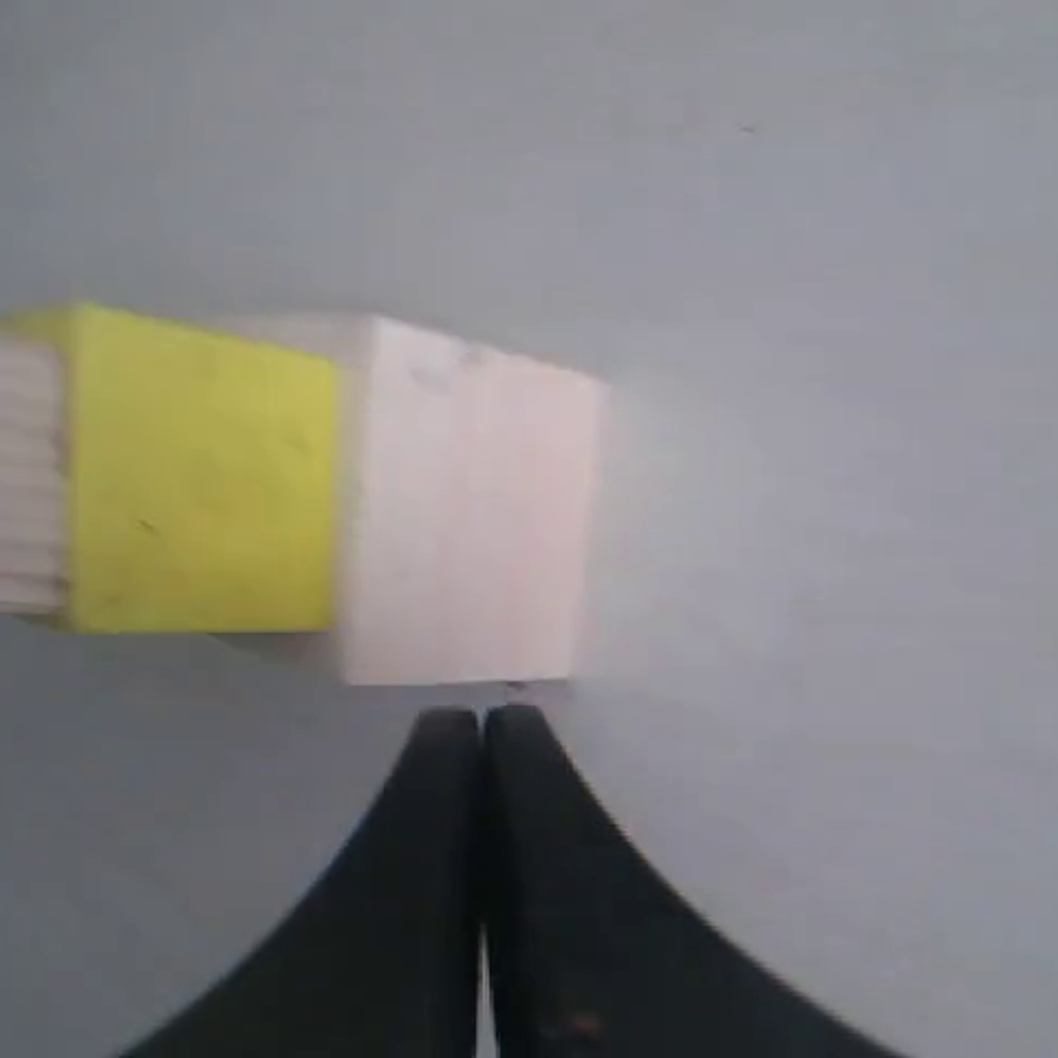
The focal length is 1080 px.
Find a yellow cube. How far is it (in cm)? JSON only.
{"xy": [199, 472], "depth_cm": 22.3}
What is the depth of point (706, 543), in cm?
27.4
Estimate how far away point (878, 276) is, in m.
0.249
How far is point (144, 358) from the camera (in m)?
0.211
